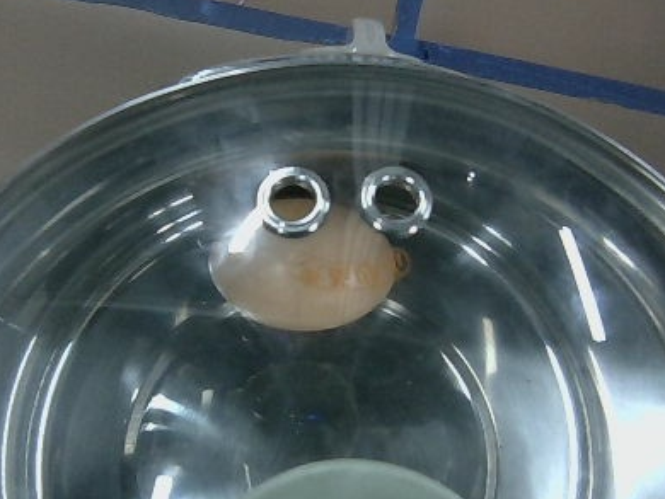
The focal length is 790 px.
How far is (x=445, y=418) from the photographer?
27.7 cm

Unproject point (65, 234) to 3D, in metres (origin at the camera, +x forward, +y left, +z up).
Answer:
(0.206, 0.070, 0.004)

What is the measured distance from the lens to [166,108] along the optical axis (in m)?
0.200

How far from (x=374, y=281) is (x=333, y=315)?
0.019m

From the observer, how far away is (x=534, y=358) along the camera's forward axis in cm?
25.5

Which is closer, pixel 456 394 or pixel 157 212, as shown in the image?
pixel 157 212

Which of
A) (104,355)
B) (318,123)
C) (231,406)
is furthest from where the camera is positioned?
(231,406)

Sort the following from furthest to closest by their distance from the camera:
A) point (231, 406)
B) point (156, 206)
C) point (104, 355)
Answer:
point (231, 406), point (104, 355), point (156, 206)

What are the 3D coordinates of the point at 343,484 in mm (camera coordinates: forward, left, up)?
(147, -2, -45)

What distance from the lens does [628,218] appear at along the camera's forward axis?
197 millimetres

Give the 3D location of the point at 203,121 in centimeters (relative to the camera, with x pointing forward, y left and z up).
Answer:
(19.1, 3.1, 3.1)

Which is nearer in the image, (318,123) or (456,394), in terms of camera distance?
(318,123)

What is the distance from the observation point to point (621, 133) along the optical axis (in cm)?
32.6

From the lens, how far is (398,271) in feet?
0.823

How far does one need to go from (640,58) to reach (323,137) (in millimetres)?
186

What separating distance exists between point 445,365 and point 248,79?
0.433ft

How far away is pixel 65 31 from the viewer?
1.008 feet

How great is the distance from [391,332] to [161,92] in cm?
12.0

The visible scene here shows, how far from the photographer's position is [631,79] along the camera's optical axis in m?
0.327

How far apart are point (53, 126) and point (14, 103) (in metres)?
0.017

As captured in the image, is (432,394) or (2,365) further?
(432,394)

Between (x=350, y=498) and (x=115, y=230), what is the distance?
0.109 metres

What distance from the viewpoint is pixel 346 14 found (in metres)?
0.317
